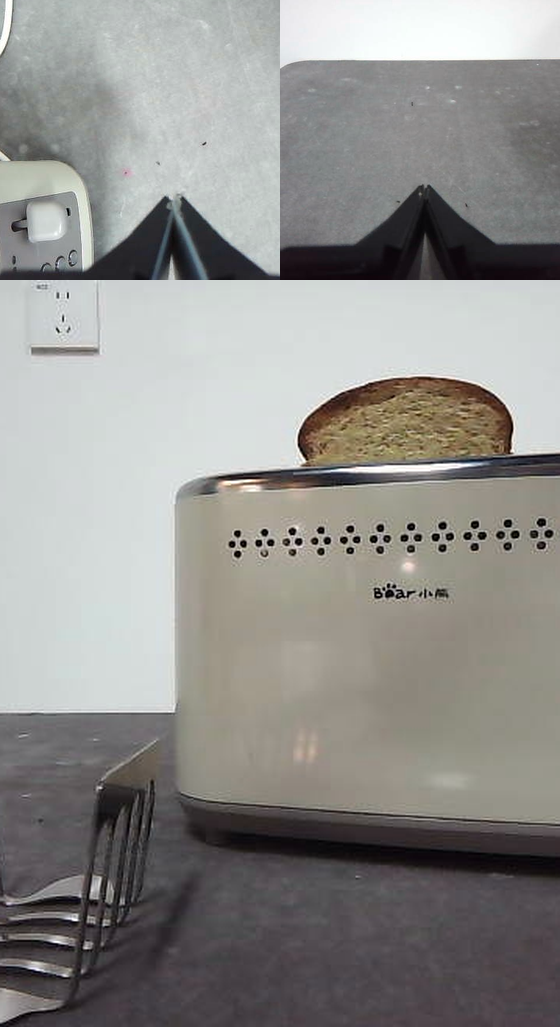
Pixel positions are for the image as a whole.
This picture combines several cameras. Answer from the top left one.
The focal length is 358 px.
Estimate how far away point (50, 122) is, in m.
0.401
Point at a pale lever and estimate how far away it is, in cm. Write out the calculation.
Pixel: (47, 221)
Opposite edges: (26, 222), (66, 219)
Size in pixels = sqrt((66 - 26)^2 + (222 - 219)^2) = 40 px
True size: about 2.8 cm
Depth = focal length * true size / size in pixels = 358 * 2.8 / 40 = 25.1 cm
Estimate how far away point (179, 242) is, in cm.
10.9
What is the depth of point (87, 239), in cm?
34.8
